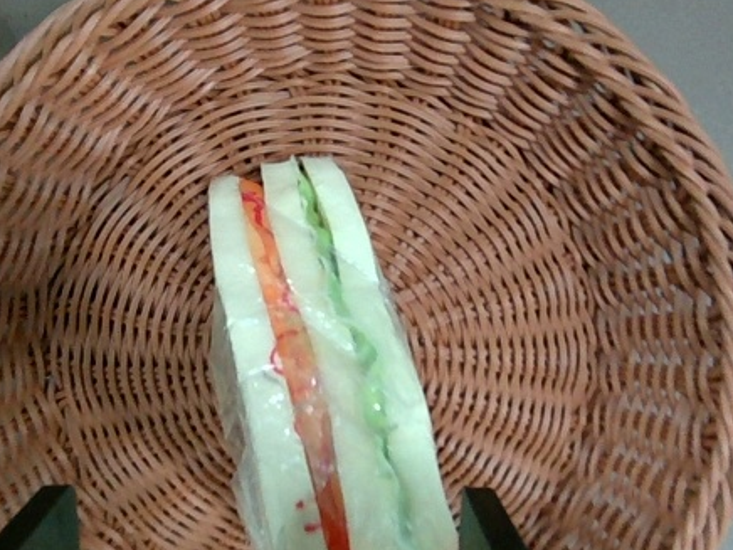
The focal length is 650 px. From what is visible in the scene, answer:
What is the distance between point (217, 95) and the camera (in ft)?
0.810

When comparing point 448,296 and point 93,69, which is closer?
point 93,69

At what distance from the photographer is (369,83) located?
0.251 meters

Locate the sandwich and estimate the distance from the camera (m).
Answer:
(318, 419), 0.168 m

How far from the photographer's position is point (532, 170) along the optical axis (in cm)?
25.8

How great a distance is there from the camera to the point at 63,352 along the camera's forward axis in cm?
24.6

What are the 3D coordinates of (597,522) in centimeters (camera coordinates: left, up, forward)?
(-8.8, -9.4, 25.2)

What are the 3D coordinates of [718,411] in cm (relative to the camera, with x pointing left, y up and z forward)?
(-11.7, -4.6, 22.4)

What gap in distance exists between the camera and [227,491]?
25.5 centimetres

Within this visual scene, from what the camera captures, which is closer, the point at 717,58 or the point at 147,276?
the point at 147,276

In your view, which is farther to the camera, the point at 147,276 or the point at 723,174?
the point at 147,276

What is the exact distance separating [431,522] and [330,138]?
0.147 meters

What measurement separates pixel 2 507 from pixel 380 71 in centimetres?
21.1

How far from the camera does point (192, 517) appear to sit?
0.255 m

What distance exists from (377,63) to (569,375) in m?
0.141

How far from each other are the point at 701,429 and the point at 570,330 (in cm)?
5.7

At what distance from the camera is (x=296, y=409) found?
170 millimetres

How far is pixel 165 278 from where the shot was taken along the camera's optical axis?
0.808 feet

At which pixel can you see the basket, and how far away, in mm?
(587,217), 254 mm
